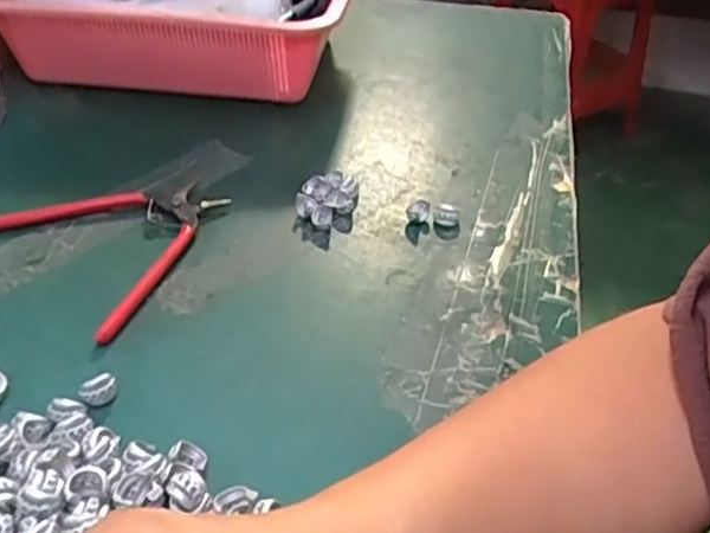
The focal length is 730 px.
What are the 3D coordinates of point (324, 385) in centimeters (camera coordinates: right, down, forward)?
(-1.5, 6.1, 37.3)

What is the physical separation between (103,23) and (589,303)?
4.454ft

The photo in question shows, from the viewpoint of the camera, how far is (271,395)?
0.367m

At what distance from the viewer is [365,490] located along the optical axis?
0.244 m

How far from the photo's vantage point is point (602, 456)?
0.272 m

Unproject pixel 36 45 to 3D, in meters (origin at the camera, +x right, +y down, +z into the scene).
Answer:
(-0.248, -0.172, 0.570)

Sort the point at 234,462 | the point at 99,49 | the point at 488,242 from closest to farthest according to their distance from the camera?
1. the point at 234,462
2. the point at 488,242
3. the point at 99,49

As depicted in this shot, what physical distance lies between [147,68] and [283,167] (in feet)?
0.479

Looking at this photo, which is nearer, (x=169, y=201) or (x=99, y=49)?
(x=169, y=201)

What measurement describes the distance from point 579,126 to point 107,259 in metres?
1.890

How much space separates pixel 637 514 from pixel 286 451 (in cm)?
15.4

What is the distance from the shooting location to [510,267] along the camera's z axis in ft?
1.496

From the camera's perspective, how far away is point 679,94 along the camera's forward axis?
215.4cm

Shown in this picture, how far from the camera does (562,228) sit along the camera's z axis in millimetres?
492

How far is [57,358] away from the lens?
0.385 metres

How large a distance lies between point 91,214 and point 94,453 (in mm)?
201

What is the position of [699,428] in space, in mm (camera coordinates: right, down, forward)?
(133, 62, 282)

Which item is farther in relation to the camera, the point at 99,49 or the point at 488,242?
the point at 99,49

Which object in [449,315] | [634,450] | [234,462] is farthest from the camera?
[449,315]

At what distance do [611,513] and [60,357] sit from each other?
27.8 cm

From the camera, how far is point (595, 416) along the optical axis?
0.279 metres

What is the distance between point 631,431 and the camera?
10.97 inches

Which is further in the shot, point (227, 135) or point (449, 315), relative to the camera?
point (227, 135)
